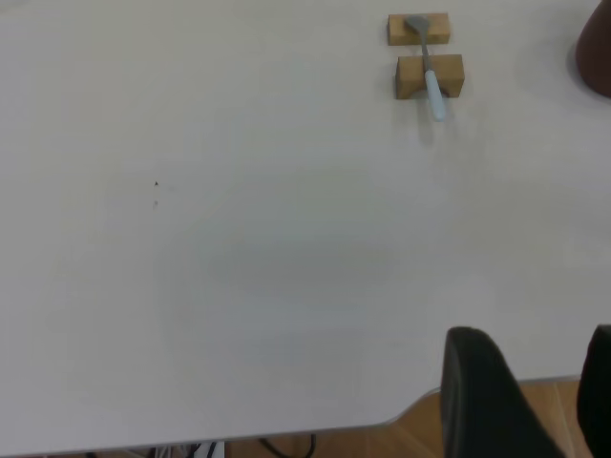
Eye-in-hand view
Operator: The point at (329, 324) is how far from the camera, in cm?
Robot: That's 47.8 cm.
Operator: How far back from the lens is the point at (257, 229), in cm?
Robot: 51.9 cm from the camera.
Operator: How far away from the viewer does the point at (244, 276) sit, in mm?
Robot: Roughly 500 mm.
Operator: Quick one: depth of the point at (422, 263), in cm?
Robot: 49.9 cm from the camera.
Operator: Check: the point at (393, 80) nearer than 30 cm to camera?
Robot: no
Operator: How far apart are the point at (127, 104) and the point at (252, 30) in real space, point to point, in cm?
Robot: They're about 15.3 cm apart.
